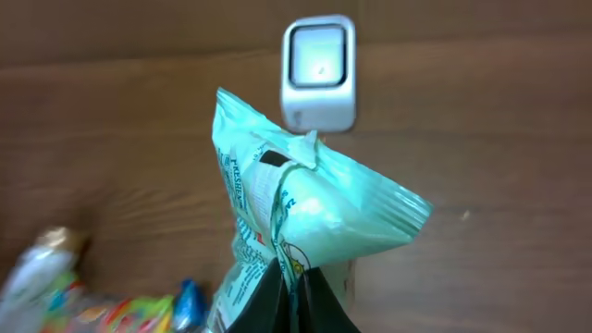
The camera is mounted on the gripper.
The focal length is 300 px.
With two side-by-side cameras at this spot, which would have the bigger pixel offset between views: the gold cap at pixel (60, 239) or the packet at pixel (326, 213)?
the packet

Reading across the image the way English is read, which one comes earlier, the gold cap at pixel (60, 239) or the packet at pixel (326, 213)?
the gold cap

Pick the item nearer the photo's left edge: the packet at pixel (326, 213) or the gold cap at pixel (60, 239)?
the gold cap

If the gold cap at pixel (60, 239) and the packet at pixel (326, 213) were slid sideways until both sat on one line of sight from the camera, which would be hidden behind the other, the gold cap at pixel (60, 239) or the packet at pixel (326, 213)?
the gold cap

